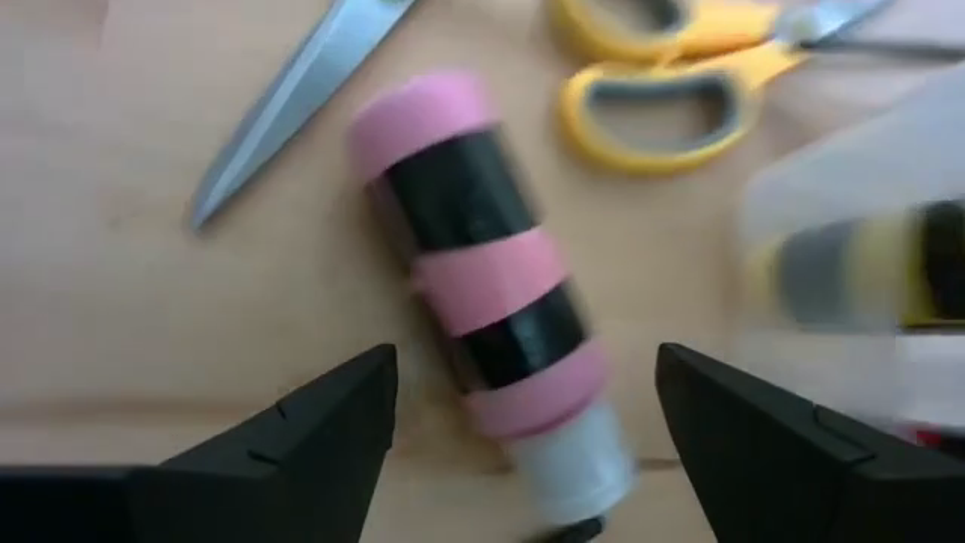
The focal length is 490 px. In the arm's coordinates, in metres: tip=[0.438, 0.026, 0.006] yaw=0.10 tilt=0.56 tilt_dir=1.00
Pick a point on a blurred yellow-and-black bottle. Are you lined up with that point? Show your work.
Blurred yellow-and-black bottle: at (875, 272)
Going straight down, the gripper lands at: (532, 362)
Error right in the image ~ 0.090 m
Error up in the image ~ 0.021 m
Image right, in the arm's axes = (cos(yaw), sin(yaw)) = (cos(0.10), sin(0.10)) = (0.995, 0.100)
Image up, in the arm's axes = (-sin(yaw), cos(yaw)) = (-0.100, 0.995)
Move = error right * image right + error up * image up = 0.090 * (0.995, 0.100) + 0.021 * (-0.100, 0.995) = (0.087, 0.030) m
Target = tip + move = (0.438, 0.026) + (0.087, 0.030) = (0.525, 0.056) m
Distance to move = sqrt(0.087**2 + 0.030**2) = 0.092 m
Lined up (within 0.02 m)? 0.092 >= 0.02, so no
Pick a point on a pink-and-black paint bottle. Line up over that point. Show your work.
Pink-and-black paint bottle: at (483, 287)
Going straight down, the gripper lands at: (532, 362)
Error right in the image ~ -0.013 m
Error up in the image ~ 0.016 m
Image right, in the arm's axes = (cos(yaw), sin(yaw)) = (cos(0.10), sin(0.10)) = (0.995, 0.100)
Image up, in the arm's axes = (-sin(yaw), cos(yaw)) = (-0.100, 0.995)
Move = error right * image right + error up * image up = -0.013 * (0.995, 0.100) + 0.016 * (-0.100, 0.995) = (-0.015, 0.015) m
Target = tip + move = (0.438, 0.026) + (-0.015, 0.015) = (0.423, 0.041) m
Distance to move = sqrt((-0.015)**2 + 0.015**2) = 0.021 m
Lined up to begin with (within 0.02 m)? 0.021 >= 0.02, so no
